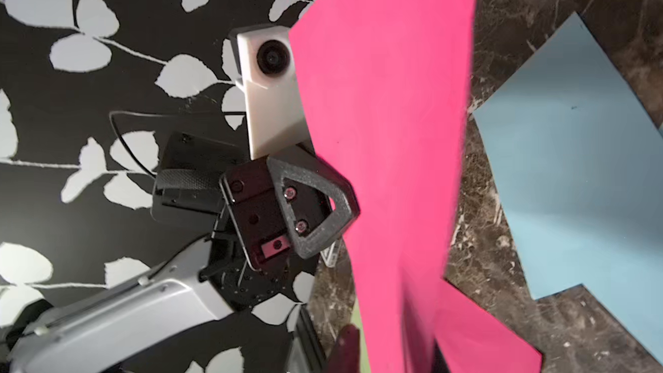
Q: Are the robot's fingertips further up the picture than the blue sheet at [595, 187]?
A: no
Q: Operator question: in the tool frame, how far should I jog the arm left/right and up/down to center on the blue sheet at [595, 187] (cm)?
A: right 17.3, down 6.6
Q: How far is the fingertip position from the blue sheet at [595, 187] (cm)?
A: 25.1
